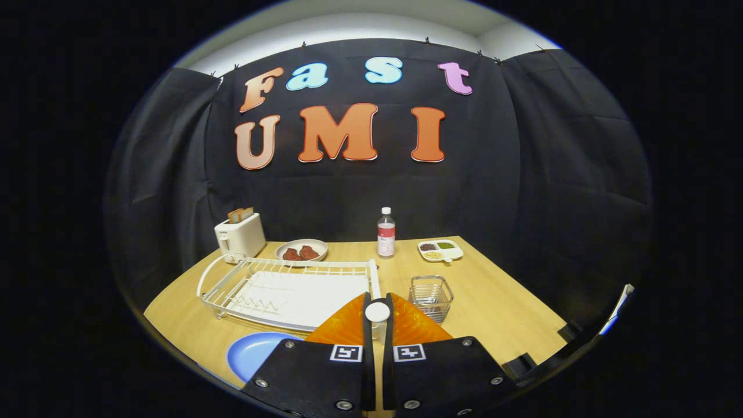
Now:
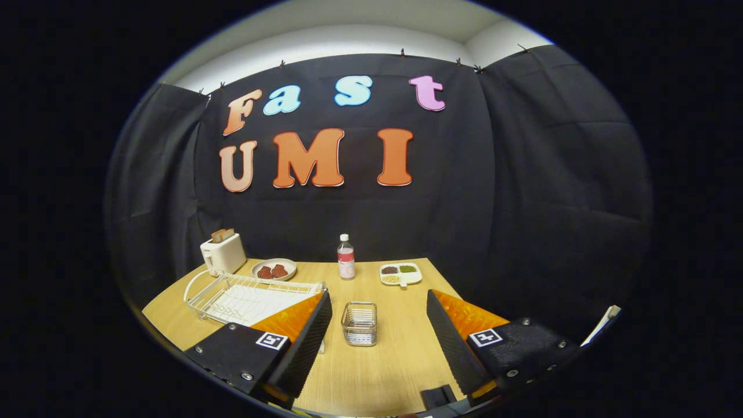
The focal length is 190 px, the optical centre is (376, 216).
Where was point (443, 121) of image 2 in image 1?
[471, 104]
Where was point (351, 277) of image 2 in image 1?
[391, 255]
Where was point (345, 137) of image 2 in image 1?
[379, 112]
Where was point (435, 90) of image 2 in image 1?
[462, 76]
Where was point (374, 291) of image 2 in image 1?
[418, 268]
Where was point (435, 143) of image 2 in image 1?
[464, 123]
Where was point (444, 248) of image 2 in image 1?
[473, 226]
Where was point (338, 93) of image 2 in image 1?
[368, 71]
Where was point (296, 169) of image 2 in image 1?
[326, 143]
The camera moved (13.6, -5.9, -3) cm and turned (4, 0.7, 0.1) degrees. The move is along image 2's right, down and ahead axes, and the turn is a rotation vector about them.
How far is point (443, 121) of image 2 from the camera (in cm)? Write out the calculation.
In image 1: (471, 104)
Lens distortion: too large to triangulate
Depth by eye ≈ 77.6 cm
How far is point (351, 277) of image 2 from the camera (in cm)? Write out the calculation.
In image 1: (391, 255)
Lens distortion: too large to triangulate
Depth by eye ≈ 65.4 cm
